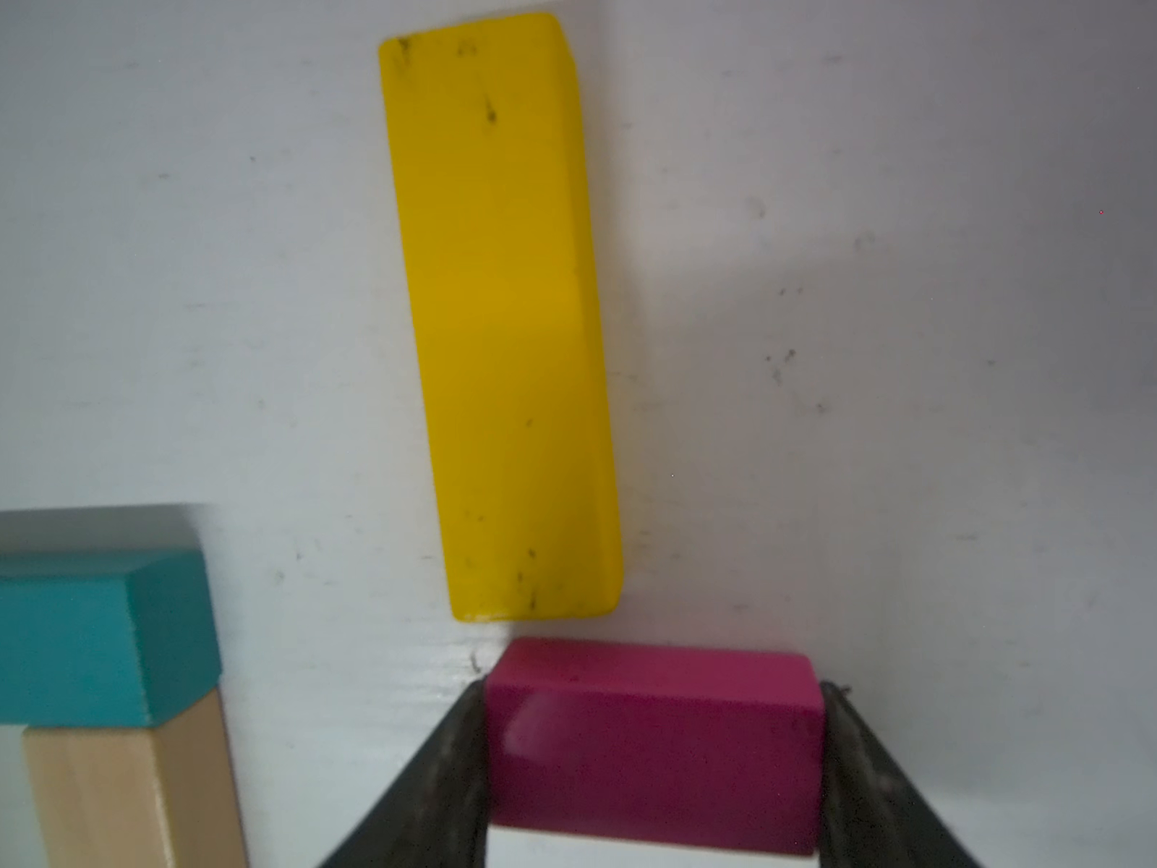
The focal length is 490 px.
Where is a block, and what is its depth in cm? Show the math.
Position in the image: (482, 113)
Opposite edges: (415, 332), (598, 310)
Span in the image = sqrt((598 - 415)^2 + (332 - 310)^2) = 184 px
Physical span ≈ 3.0 cm
Distance from the camera = focal length * physical span / span in the image = 490 * 3.0 / 184 = 8.0 cm
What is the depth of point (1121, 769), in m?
0.09
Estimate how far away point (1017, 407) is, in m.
0.09
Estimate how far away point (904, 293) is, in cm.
8.5
